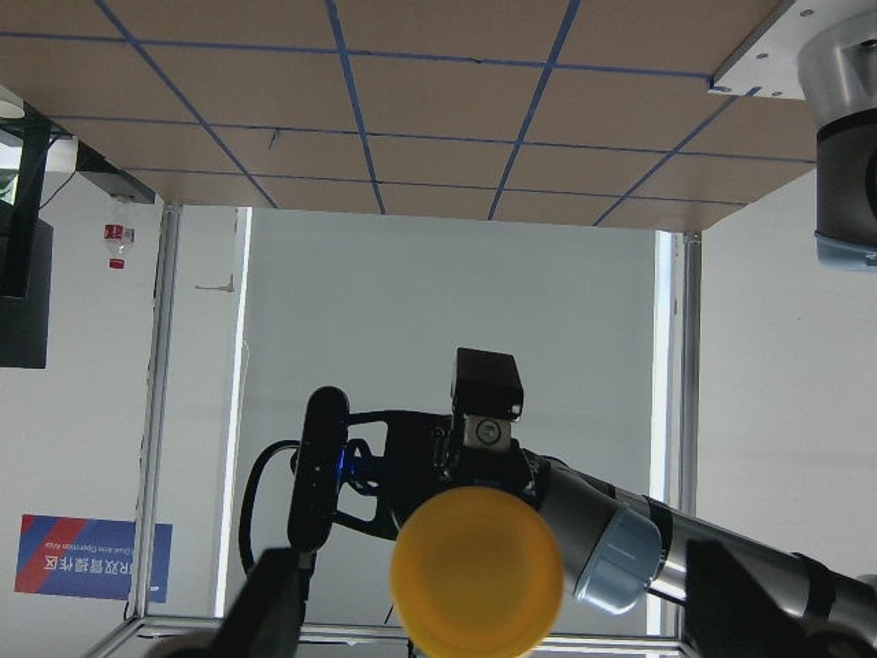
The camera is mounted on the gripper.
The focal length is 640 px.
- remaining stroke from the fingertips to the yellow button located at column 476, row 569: 5.2 cm
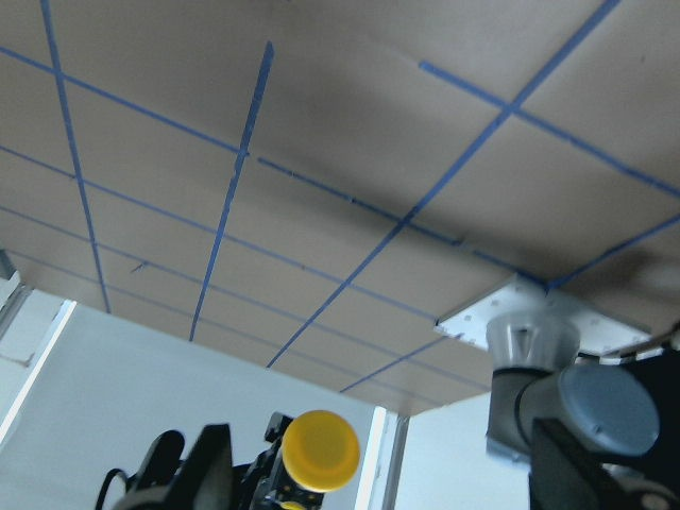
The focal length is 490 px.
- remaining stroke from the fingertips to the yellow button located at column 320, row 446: 13.3 cm
